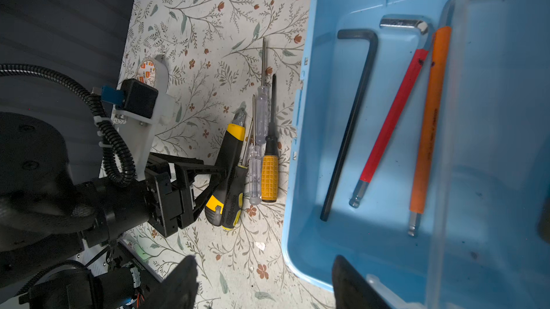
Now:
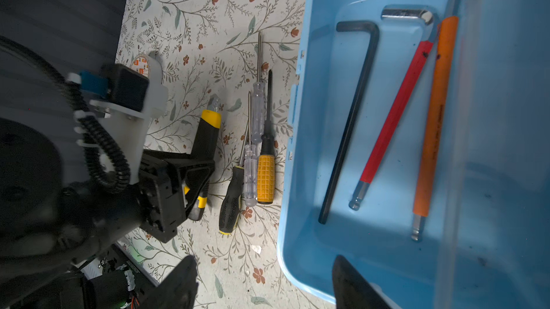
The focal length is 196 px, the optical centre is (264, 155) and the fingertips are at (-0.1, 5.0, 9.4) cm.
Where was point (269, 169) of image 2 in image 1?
[273, 169]
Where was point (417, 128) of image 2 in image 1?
[413, 130]
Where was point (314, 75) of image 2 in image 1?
[317, 80]
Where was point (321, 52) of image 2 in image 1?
[323, 58]
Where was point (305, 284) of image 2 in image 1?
[309, 276]
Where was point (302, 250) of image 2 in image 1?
[304, 245]
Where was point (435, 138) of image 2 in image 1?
[430, 140]
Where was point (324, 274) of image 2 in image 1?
[326, 267]
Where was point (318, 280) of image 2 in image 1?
[320, 272]
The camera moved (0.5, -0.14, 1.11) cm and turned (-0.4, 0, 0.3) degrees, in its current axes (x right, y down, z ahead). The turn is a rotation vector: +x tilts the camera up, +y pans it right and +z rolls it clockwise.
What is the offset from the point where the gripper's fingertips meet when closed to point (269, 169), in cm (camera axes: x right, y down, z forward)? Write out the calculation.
Match in image 1: (273, 169)
Lens distortion: small
With the camera's turn undone = (273, 169) rotated by (0.4, 0, -0.3) degrees = (273, 168)
Disparity in x = 273 − 269 = 4 px, too small to triangulate
Depth ≈ 23.3 cm
Right of the camera ≈ 0.5 cm
Down from the camera ≈ 1.5 cm
Offset = (right, down, depth) − fingertips = (0.5, 1.5, 23.3) − (-0.1, 5.0, 9.4) = (0.6, -3.5, 13.9) cm
Between the fingers? no
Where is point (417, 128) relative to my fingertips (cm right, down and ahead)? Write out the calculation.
Match in image 1: (413, 130)
Lens distortion: small
With the camera's turn undone = (413, 130) rotated by (0.4, 0, -0.3) degrees = (413, 128)
Disparity in x = 413 − 417 = -4 px, too small to triangulate
Depth ≈ 17.5 cm
Right of the camera = (x − centre x) × depth ÷ focal length = (417 − 264) × 17.5 ÷ 196 = 13.7 cm
Down from the camera = (y − centre y) × depth ÷ focal length = (128 − 155) × 17.5 ÷ 196 = -2.4 cm
Offset = (right, down, depth) − fingertips = (13.7, -2.4, 17.5) − (-0.1, 5.0, 9.4) = (13.8, -7.4, 8.1) cm
Between the fingers? no
